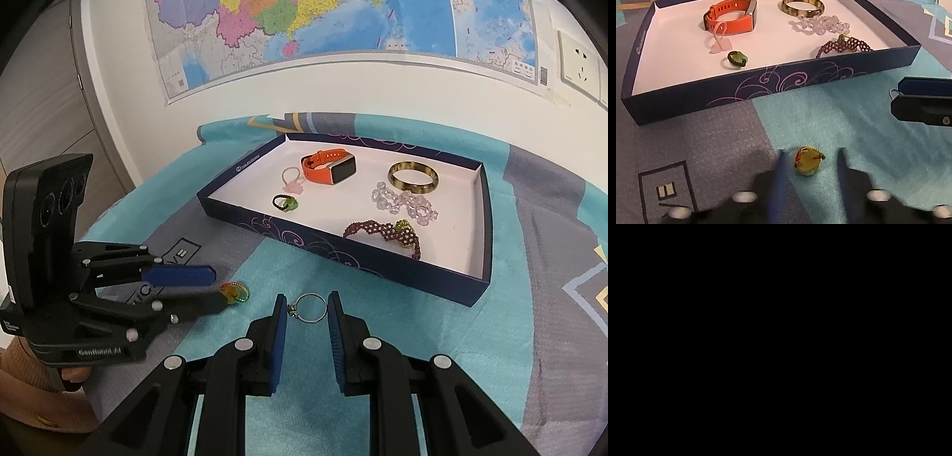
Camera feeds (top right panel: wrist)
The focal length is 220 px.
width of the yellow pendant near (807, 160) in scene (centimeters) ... 1.7
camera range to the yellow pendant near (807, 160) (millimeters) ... 134
